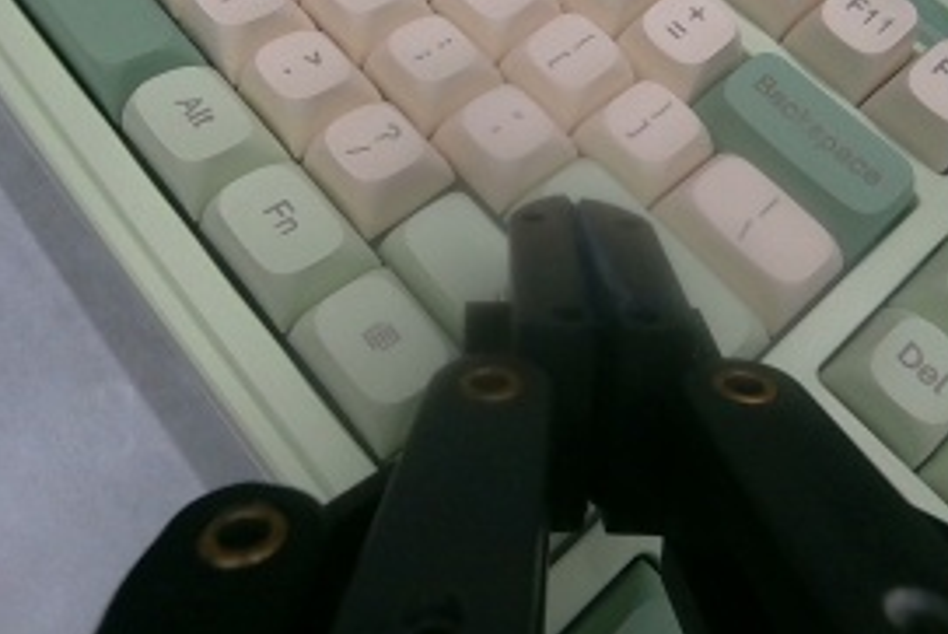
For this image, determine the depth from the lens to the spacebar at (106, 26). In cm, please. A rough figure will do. roughly 12 centimeters
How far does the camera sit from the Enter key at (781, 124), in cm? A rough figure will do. roughly 12 centimeters
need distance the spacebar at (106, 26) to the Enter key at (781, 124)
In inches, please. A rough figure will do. roughly 4 inches
